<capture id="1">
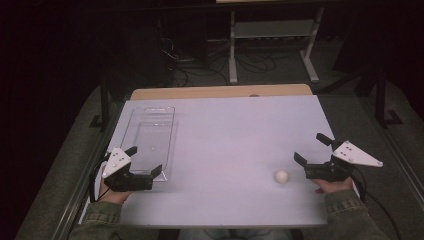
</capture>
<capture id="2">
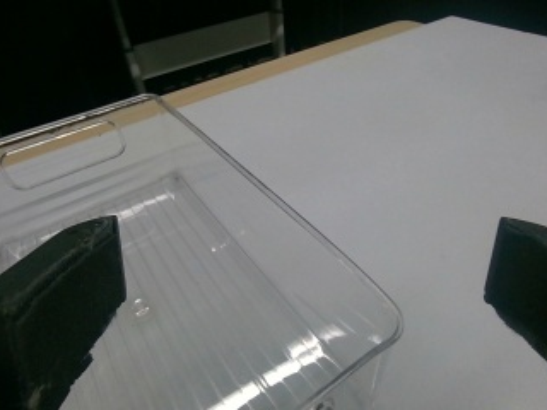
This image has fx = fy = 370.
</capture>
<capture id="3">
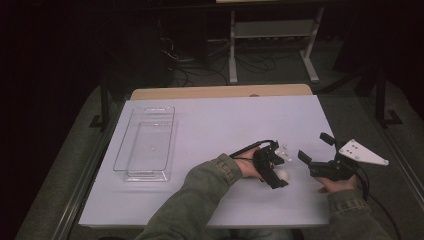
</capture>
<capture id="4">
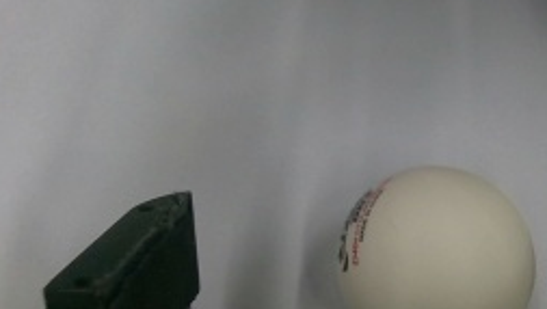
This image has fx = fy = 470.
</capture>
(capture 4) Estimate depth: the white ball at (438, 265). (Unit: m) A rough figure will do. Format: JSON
{"answer_m": 0.08}

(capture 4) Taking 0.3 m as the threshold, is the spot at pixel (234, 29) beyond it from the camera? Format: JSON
{"answer": false}

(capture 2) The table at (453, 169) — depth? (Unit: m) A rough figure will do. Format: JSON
{"answer_m": 0.32}

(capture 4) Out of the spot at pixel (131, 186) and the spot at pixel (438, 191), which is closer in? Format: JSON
{"answer": "spot at pixel (438, 191)"}

